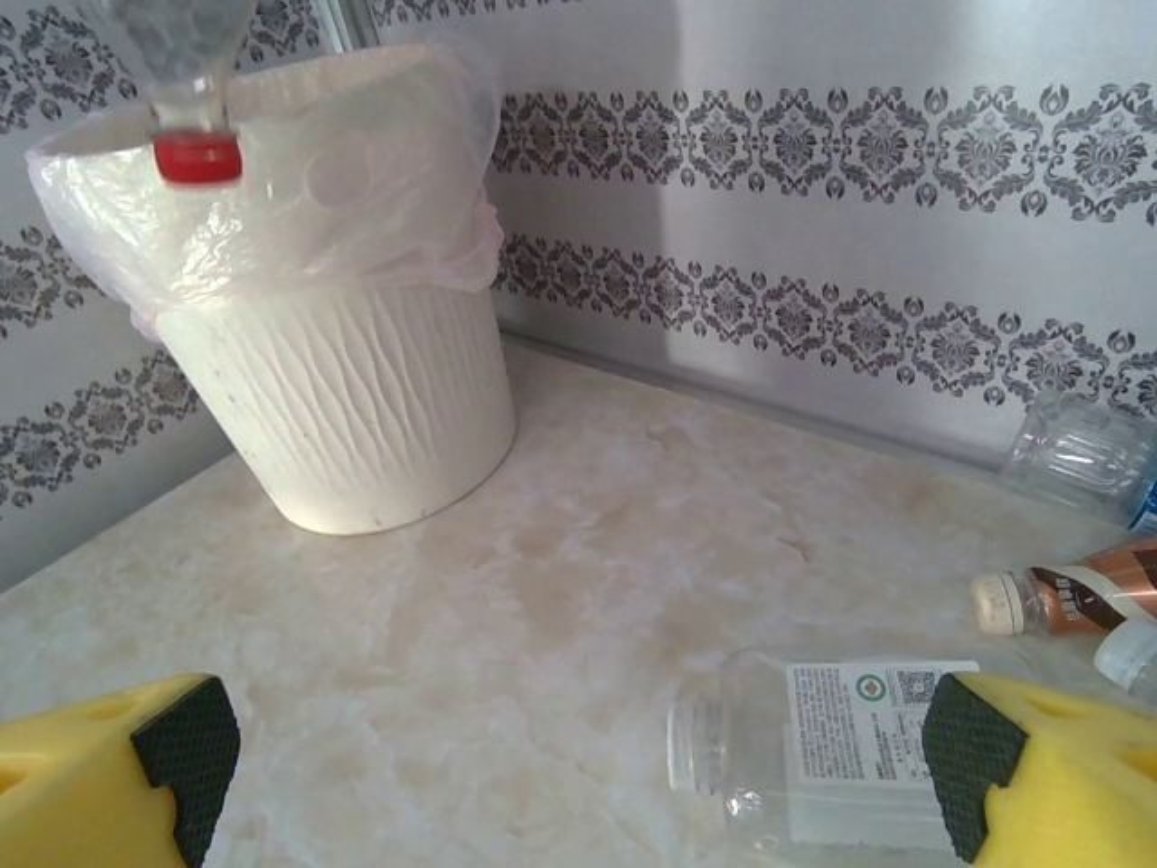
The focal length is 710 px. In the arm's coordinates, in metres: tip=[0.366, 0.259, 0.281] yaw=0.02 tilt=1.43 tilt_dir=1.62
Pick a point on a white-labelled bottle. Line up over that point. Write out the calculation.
White-labelled bottle: pixel (850, 751)
Spot straight below the gripper: below the image
Gap right in the image ~ 0.077 m
Gap up in the image ~ 0.116 m
Image right, in the arm's axes = (cos(yaw), sin(yaw)) = (cos(0.02), sin(0.02)) = (1.000, 0.020)
Image up, in the arm's axes = (-sin(yaw), cos(yaw)) = (-0.020, 1.000)
Move = gap right * image right + gap up * image up = 0.077 * (1.000, 0.020) + 0.116 * (-0.020, 1.000) = (0.075, 0.118) m
Goal = tip + move = (0.366, 0.259) + (0.075, 0.118) = (0.441, 0.377) m
Length of the move = sqrt(0.075**2 + 0.118**2) = 0.140 m
Lined up already (within 0.02 m)? 0.140 >= 0.02, so no
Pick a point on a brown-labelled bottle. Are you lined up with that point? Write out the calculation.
Brown-labelled bottle: pixel (1067, 594)
Spot straight below the gripper: below the image
Gap right in the image ~ 0.211 m
Gap up in the image ~ 0.196 m
Image right, in the arm's axes = (cos(yaw), sin(yaw)) = (cos(0.02), sin(0.02)) = (1.000, 0.020)
Image up, in the arm's axes = (-sin(yaw), cos(yaw)) = (-0.020, 1.000)
Move = gap right * image right + gap up * image up = 0.211 * (1.000, 0.020) + 0.196 * (-0.020, 1.000) = (0.207, 0.200) m
Goal = tip + move = (0.366, 0.259) + (0.207, 0.200) = (0.573, 0.459) m
Length of the move = sqrt(0.207**2 + 0.200**2) = 0.288 m
Lined up (within 0.02 m)? 0.288 >= 0.02, so no
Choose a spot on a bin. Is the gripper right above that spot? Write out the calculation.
Bin: pixel (344, 416)
Spot straight below the gripper: below the image
Gap right in the image ~ -0.187 m
Gap up in the image ~ 0.349 m
Image right, in the arm's axes = (cos(yaw), sin(yaw)) = (cos(0.02), sin(0.02)) = (1.000, 0.020)
Image up, in the arm's axes = (-sin(yaw), cos(yaw)) = (-0.020, 1.000)
Move = gap right * image right + gap up * image up = -0.187 * (1.000, 0.020) + 0.349 * (-0.020, 1.000) = (-0.194, 0.345) m
Goal = tip + move = (0.366, 0.259) + (-0.194, 0.345) = (0.172, 0.604) m
Length of the move = sqrt((-0.194)**2 + 0.345**2) = 0.396 m
Lined up (within 0.02 m)? 0.396 >= 0.02, so no
